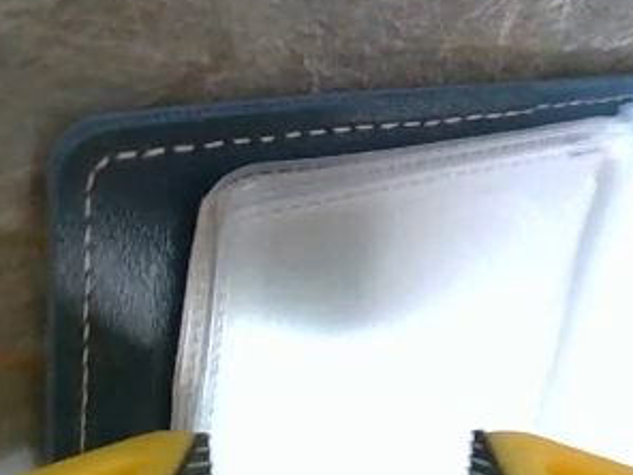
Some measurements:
Operator: So how far away from us is the spot at 13,9 in this picture?
A) 3.3cm B) 15.3cm C) 7.1cm D) 33.2cm
Robot: C
Operator: Looking at this photo, what's the depth of the spot at 9,289?
A) 8.5cm B) 1.9cm C) 4.0cm D) 18.0cm
Robot: A
Operator: At what distance from the camera does the spot at 394,41 appear?
A) 5.2cm B) 9.3cm C) 1.6cm D) 2.9cm
Robot: B
Operator: distance from camera to the spot at 507,219?
A) 22.3cm B) 10.9cm
Robot: B
Operator: Next: depth of the spot at 477,384 minus depth of the spot at 7,446.
A) 1.5cm B) 0.7cm C) 6.6cm D) 3.1cm
Robot: D
Operator: From where this photo was taken, how far away is the spot at 593,90?
A) 1.3cm B) 5.4cm C) 2.6cm D) 10.9cm
Robot: D
